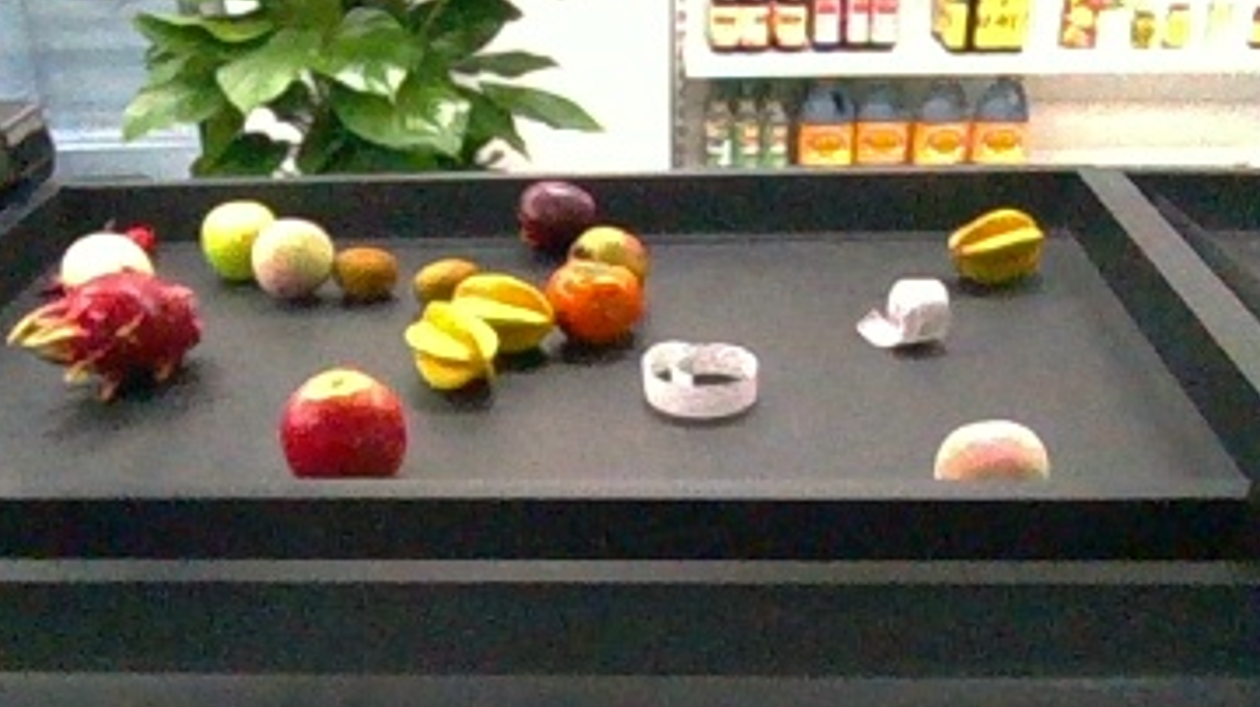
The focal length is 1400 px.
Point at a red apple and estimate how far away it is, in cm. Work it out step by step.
Position in the image: (337, 418)
Endpoints: (281, 421), (404, 421)
Apparent span = 404 - 281 = 123 px
Real span ~ 9.0 cm
Depth = focal length * real span / apparent span = 1400 * 9.0 / 123 = 102.4 cm
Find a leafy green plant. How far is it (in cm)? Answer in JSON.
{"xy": [330, 50], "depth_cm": 222.8}
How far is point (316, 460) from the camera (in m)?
1.031
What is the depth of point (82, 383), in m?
1.218
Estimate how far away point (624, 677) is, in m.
0.845
